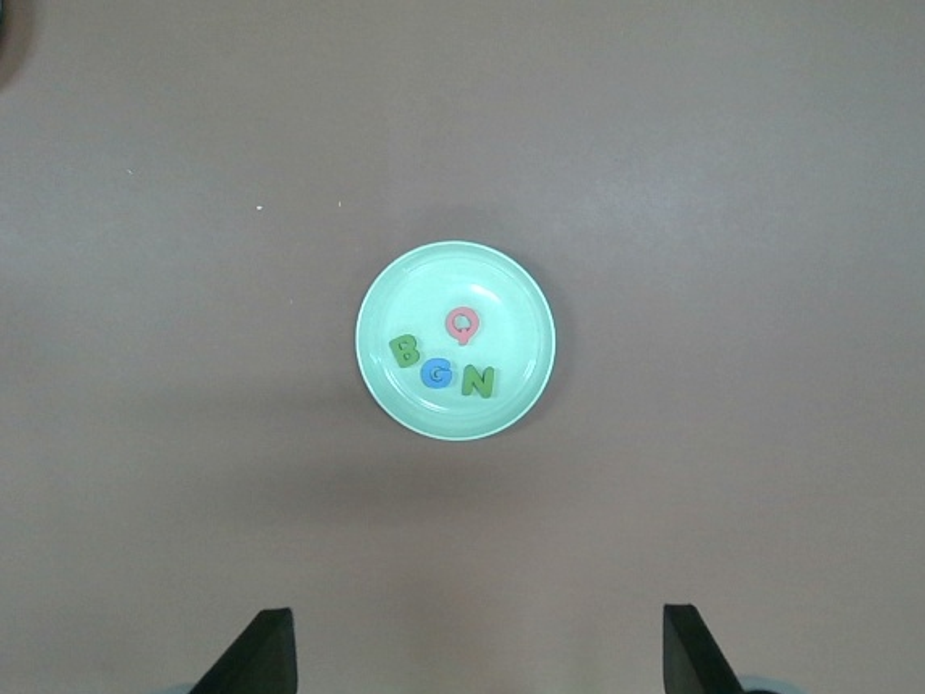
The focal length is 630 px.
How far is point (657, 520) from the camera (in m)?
0.672
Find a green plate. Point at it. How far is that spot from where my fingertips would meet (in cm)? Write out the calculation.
Where the fingertips would meet: pixel (479, 617), depth: about 16.4 cm
Green plate: pixel (454, 331), depth: about 63.9 cm
Forward = object depth - fingertip depth = 63.9 - 16.4 = 47.5 cm
Right of the fingertips: about -5.6 cm
Down from the fingertips: about -11.9 cm
Total distance = sqrt(forward^2 + right^2 + down^2) = sqrt(47.5^2 + (-5.6)^2 + (-11.9)^2) = 49.3 cm
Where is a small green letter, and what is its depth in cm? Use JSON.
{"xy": [481, 383], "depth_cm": 64.6}
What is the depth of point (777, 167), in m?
0.610
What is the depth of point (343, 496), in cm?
67.3
